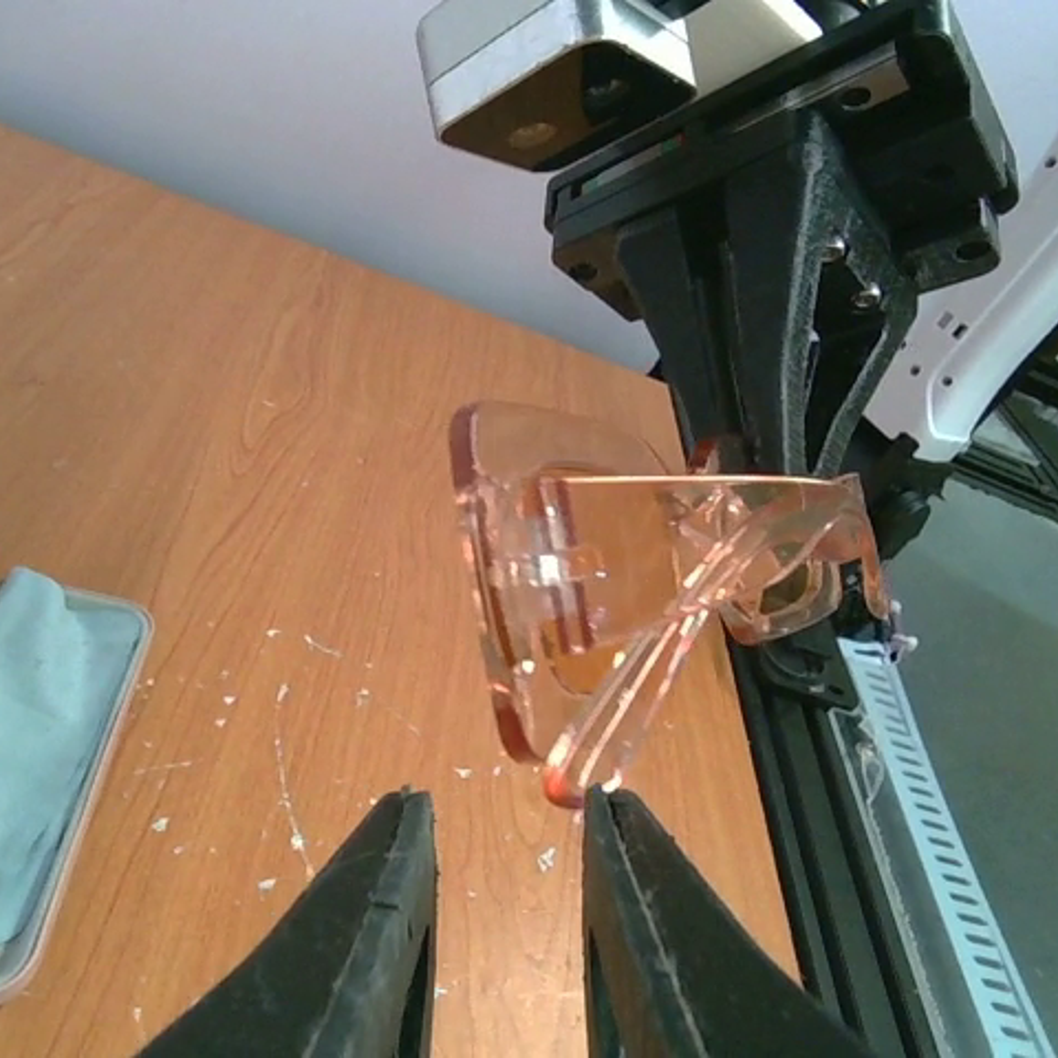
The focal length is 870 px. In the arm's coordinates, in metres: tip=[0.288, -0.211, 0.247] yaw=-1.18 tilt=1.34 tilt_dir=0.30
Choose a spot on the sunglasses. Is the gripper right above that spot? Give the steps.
Sunglasses: at (649, 587)
Where the gripper would land: below the picture
Error right in the picture ~ 0.014 m
Error up in the picture ~ 0.034 m
Picture right, in the arm's axes = (cos(yaw), sin(yaw)) = (cos(-1.18), sin(-1.18)) = (0.381, -0.925)
Picture up, in the arm's axes = (-sin(yaw), cos(yaw)) = (0.925, 0.381)
Move = error right * picture right + error up * picture up = 0.014 * (0.381, -0.925) + 0.034 * (0.925, 0.381) = (0.037, 0.000) m
New position = tip + move = (0.288, -0.211) + (0.037, 0.000) = (0.325, -0.211) m
Distance to move = sqrt(0.037**2 + 0.000**2) = 0.037 m
Lined up (within 0.02 m)? 0.037 >= 0.02, so no
